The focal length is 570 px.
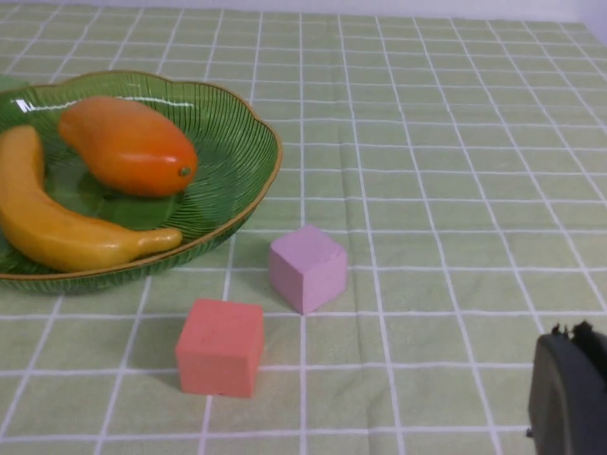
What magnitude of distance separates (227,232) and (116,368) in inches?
4.07

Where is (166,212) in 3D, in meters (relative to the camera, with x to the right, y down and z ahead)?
(-0.102, -0.011, 0.439)

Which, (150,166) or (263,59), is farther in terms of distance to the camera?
(263,59)

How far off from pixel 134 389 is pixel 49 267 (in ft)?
0.362

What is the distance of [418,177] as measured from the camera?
484mm

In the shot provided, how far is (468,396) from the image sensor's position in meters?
0.308

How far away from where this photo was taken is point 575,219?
1.441ft

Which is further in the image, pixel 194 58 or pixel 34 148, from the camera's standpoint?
pixel 194 58

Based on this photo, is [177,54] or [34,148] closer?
[34,148]

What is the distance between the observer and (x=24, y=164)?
1.373ft

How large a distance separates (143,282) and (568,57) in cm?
58.7

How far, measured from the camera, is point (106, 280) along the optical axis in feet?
1.123

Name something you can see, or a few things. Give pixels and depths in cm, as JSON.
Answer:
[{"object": "pink cube", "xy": [307, 266], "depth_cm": 33.9}]

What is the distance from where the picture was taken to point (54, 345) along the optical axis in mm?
338

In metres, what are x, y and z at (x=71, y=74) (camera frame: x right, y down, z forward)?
(-0.239, -0.158, 0.619)

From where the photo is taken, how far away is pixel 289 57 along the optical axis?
0.673m

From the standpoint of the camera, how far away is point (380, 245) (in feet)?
1.350

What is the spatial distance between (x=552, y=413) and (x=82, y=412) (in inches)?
10.69
